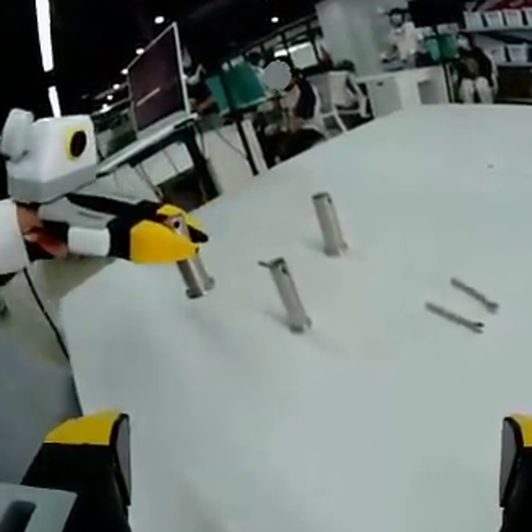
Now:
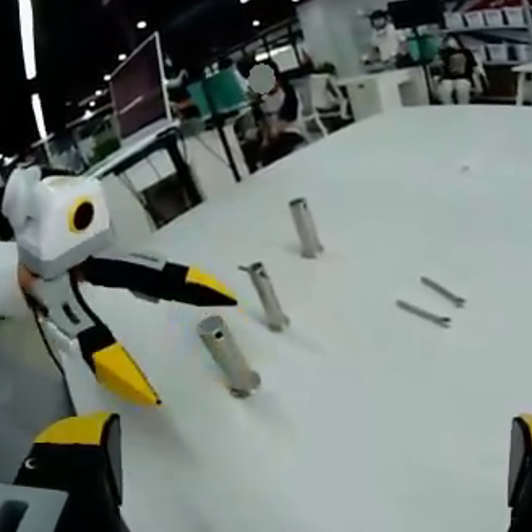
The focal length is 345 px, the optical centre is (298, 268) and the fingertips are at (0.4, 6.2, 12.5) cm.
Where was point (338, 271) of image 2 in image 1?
[362, 269]
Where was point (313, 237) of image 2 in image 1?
[337, 233]
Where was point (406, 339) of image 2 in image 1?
[435, 343]
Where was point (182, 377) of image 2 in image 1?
[196, 374]
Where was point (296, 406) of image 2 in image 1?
[313, 407]
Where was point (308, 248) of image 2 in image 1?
[332, 245]
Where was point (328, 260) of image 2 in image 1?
[352, 257]
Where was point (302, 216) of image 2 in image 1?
[326, 211]
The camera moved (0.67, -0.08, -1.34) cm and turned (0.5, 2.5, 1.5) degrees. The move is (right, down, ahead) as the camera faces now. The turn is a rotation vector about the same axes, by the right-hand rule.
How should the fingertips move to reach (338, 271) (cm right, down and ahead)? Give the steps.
Match in image 1: (362, 269)
Lens distortion: small
Corrected for the turn = (362, 269) rotated by (-0.5, -2.5, -1.5) degrees = (347, 271)
Parallax in x = 347 - 338 = 9 px, too small to triangulate
Estimated depth: about 34.1 cm
Right of the camera = (x - centre x) * depth / focal length = (338 - 298) * 34.1 / 345 = 4.0 cm
Down from the camera = (y - centre y) * depth / focal length = (271 - 268) * 34.1 / 345 = 0.3 cm
Offset = (right, down, depth) - fingertips = (4.0, 0.3, 34.1) - (0.4, 6.2, 12.5) = (3.6, -5.9, 21.6) cm
Between the fingers? no
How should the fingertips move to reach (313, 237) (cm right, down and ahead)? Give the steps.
Match in image 1: (337, 233)
Lens distortion: small
Corrected for the turn = (337, 233) rotated by (-0.5, -2.5, -1.5) degrees = (321, 235)
Parallax in x = 321 - 313 = 8 px, too small to triangulate
Estimated depth: about 37.1 cm
Right of the camera = (x - centre x) * depth / focal length = (313 - 298) * 37.1 / 345 = 1.6 cm
Down from the camera = (y - centre y) * depth / focal length = (237 - 268) * 37.1 / 345 = -3.3 cm
Offset = (right, down, depth) - fingertips = (1.6, -3.3, 37.1) - (0.4, 6.2, 12.5) = (1.2, -9.5, 24.6) cm
Between the fingers? no
